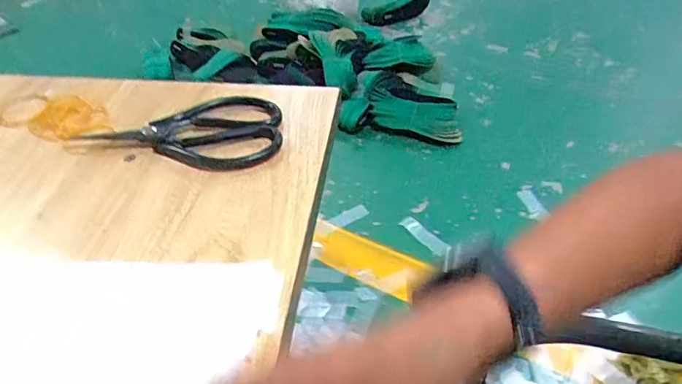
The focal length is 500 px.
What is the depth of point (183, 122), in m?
0.456
